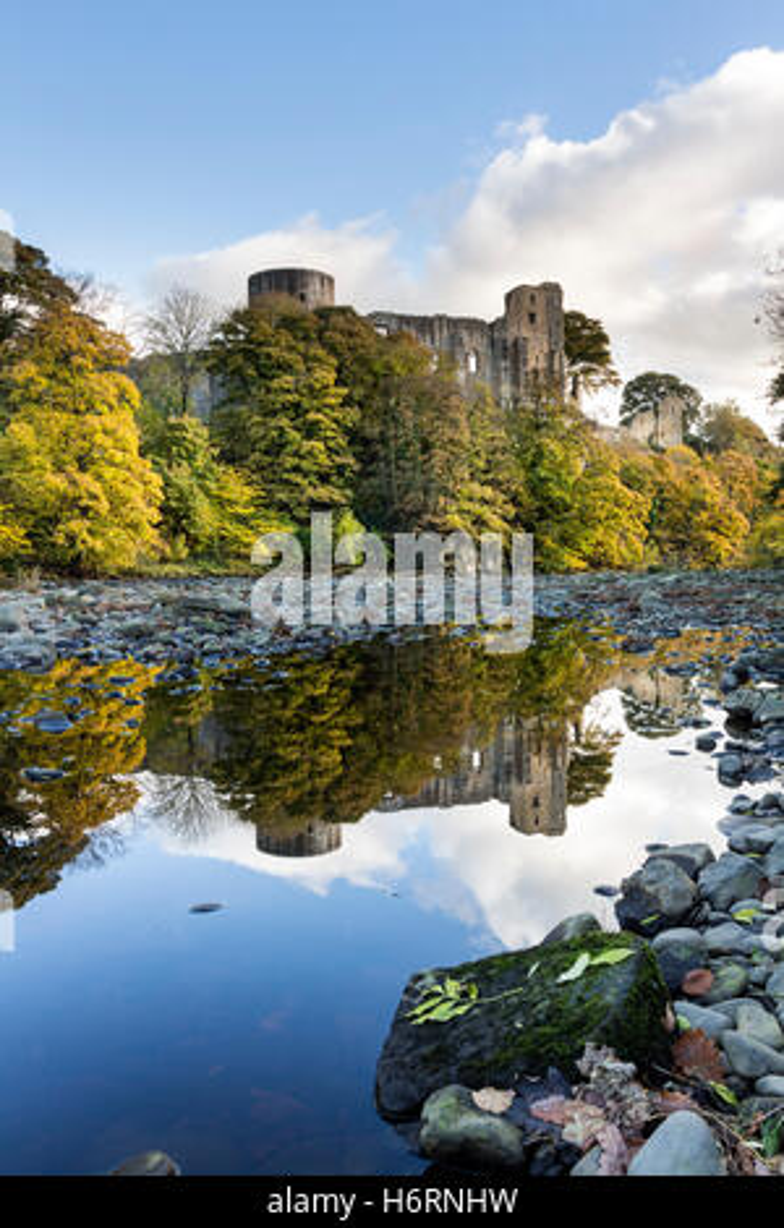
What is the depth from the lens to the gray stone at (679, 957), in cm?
183.4
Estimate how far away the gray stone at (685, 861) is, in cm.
243.6
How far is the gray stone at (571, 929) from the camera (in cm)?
197.6
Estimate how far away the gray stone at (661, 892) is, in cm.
216.5
